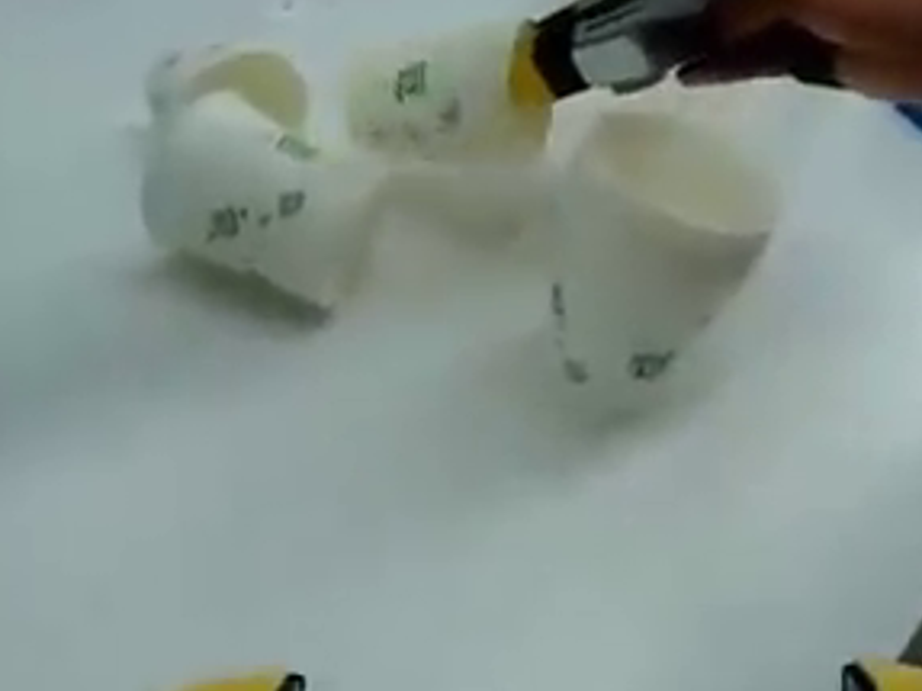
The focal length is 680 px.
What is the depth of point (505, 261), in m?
0.320
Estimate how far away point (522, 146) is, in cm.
30.2
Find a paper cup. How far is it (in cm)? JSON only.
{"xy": [660, 233], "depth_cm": 19.6}
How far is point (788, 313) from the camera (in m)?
0.358
